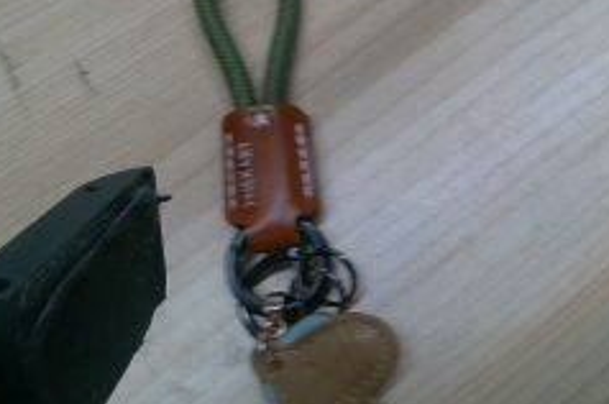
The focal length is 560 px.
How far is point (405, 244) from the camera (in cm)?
14.8
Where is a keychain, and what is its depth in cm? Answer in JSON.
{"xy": [323, 356], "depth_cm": 12.9}
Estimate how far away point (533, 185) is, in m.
0.149
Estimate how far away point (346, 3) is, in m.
0.174
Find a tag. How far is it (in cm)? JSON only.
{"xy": [272, 190], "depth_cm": 14.4}
